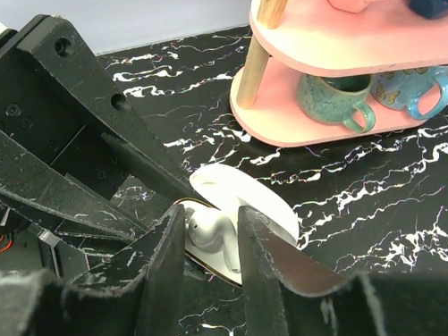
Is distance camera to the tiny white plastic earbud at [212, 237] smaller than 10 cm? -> Nope
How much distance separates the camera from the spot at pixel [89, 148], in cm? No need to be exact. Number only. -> 18
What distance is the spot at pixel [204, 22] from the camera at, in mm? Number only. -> 682
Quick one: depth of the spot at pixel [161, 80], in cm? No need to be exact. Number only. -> 61
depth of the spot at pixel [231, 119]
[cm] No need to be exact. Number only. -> 60
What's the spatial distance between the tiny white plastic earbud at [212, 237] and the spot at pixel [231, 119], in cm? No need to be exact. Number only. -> 46
